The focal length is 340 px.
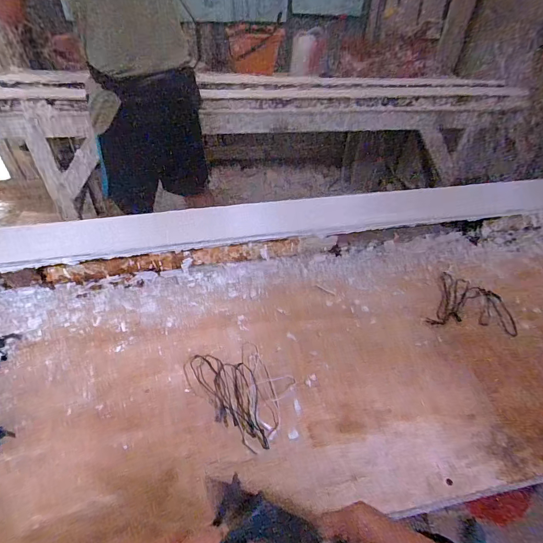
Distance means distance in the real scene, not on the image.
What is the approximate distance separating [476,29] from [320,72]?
38.18 inches

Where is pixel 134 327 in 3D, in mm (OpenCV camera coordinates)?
(-226, 92, 539)

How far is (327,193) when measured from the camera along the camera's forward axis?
259.1cm

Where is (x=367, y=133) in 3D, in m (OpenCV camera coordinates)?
(0.582, -0.844, 2.168)

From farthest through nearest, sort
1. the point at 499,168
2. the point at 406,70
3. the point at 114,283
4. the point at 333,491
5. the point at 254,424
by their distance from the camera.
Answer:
the point at 499,168
the point at 406,70
the point at 114,283
the point at 254,424
the point at 333,491

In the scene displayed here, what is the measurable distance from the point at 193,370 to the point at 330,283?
0.308m

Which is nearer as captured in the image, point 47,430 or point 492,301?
point 47,430

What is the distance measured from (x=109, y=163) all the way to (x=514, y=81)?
1.870m

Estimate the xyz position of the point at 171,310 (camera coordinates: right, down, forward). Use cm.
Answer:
(-17.4, 6.8, 57.1)

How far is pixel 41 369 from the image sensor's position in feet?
1.529

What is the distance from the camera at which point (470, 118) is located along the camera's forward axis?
163.6 centimetres

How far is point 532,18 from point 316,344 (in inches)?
76.37

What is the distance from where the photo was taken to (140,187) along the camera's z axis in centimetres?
119.4

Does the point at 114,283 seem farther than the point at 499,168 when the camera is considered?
No

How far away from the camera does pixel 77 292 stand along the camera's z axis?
57.8cm

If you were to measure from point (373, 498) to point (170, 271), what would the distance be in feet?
1.573

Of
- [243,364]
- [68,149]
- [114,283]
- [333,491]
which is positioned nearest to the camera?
[333,491]

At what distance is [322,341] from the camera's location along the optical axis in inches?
21.80

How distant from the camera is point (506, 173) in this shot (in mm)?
1897

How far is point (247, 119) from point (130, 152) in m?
0.496

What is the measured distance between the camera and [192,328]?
54.7cm

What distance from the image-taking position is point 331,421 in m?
0.458

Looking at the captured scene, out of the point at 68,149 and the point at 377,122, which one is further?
the point at 377,122
